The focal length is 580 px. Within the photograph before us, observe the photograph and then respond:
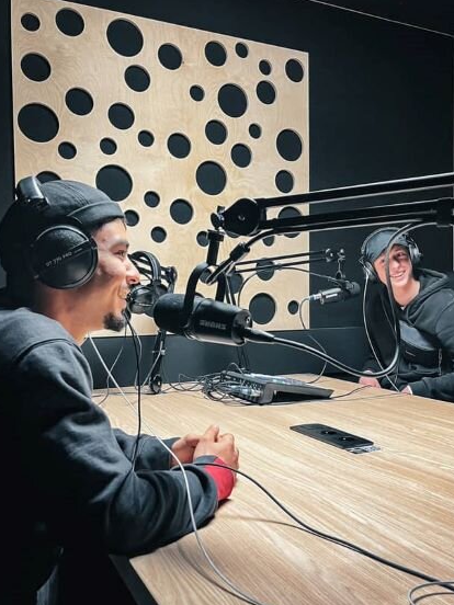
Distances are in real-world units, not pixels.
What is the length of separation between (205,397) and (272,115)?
1470mm

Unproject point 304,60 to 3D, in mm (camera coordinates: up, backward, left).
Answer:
(1197, -2864, -383)

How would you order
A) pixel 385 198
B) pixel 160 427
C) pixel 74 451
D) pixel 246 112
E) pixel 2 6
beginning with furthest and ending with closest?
pixel 385 198 > pixel 246 112 > pixel 2 6 > pixel 160 427 > pixel 74 451

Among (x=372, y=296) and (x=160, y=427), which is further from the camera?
(x=372, y=296)

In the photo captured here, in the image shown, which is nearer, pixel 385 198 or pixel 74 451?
pixel 74 451

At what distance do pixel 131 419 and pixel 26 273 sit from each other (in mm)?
736

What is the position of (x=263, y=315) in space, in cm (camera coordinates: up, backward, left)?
(-6, -276, -18)

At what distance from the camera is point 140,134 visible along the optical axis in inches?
97.8

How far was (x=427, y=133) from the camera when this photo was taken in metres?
3.25

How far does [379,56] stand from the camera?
3.12m

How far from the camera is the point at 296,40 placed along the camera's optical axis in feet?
9.45

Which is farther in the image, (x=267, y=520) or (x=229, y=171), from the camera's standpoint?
(x=229, y=171)

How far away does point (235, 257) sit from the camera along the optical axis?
96 centimetres

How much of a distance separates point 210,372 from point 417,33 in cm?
226

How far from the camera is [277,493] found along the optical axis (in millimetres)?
1014

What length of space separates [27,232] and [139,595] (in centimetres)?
64

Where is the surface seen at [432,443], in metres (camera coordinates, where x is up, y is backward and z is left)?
(-0.33, -1.34, -0.48)

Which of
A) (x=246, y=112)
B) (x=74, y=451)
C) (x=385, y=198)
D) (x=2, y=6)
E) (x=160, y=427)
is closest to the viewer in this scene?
(x=74, y=451)

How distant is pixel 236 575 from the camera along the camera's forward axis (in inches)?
28.7

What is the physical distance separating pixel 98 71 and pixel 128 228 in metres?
0.65

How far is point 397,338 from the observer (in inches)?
40.1

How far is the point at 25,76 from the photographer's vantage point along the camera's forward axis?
7.53 feet

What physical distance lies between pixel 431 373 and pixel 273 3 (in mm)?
1918
